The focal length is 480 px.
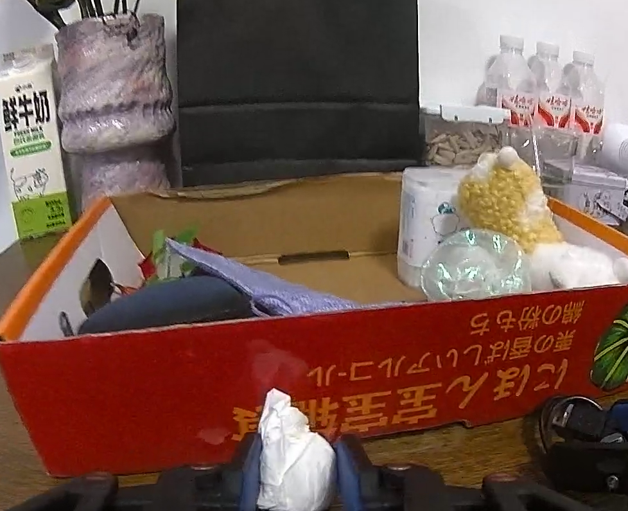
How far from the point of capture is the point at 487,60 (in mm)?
601

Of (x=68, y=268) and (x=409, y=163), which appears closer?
(x=68, y=268)

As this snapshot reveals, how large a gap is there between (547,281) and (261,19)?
391 millimetres

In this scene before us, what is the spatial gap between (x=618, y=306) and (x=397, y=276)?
0.639 feet

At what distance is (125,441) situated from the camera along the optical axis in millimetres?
170

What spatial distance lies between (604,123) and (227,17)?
1.800 feet

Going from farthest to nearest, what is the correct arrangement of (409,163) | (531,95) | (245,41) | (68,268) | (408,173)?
(531,95)
(409,163)
(245,41)
(408,173)
(68,268)

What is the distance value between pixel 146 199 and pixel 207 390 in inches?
9.30

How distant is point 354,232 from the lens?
1.330 ft

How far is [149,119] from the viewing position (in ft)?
1.607

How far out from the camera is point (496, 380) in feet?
0.636

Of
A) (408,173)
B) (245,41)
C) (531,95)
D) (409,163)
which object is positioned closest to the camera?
(408,173)

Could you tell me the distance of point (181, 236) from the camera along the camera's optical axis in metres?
0.332

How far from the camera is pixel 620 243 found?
0.846ft

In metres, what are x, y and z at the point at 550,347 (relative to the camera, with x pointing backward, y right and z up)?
(-0.194, 0.106, -0.038)

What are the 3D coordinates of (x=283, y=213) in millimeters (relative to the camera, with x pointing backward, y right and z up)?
(-388, -24, 34)

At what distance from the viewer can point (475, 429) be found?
0.206 m

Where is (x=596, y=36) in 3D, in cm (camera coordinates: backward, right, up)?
(-59.0, 42.9, 35.2)

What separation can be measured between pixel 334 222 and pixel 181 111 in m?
0.221

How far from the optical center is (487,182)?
0.280 metres

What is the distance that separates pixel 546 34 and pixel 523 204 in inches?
18.98

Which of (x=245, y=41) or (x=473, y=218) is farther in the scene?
(x=245, y=41)

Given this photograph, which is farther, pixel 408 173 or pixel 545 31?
pixel 545 31
